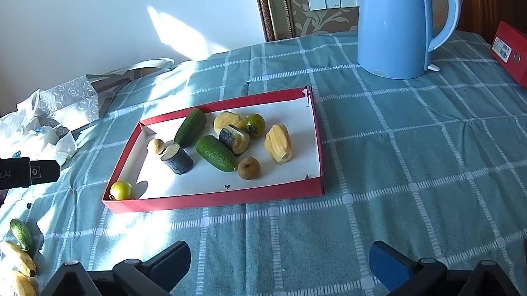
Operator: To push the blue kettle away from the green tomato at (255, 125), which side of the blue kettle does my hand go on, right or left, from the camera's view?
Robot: left
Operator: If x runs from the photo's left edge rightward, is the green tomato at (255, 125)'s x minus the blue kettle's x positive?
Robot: no
